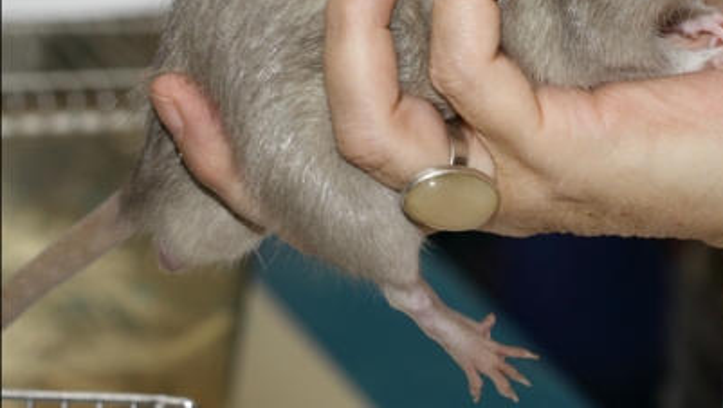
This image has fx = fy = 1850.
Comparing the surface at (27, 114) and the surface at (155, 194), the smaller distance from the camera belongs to the surface at (155, 194).
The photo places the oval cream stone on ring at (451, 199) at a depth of 426 millimetres.
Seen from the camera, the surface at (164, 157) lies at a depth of 468 millimetres.
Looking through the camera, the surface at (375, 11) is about 418 millimetres away.
